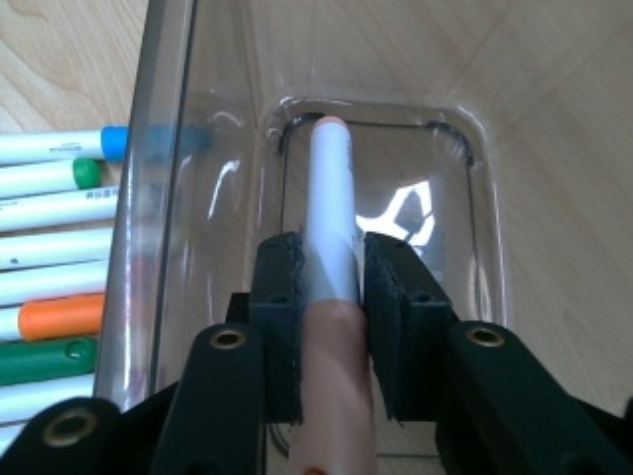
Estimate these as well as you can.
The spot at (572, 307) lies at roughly 22.4 cm from the camera.
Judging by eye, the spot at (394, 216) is 22.3 cm from the camera.
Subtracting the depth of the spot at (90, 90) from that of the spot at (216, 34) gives -10.2 cm.
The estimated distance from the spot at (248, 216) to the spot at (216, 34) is 10.5 cm.
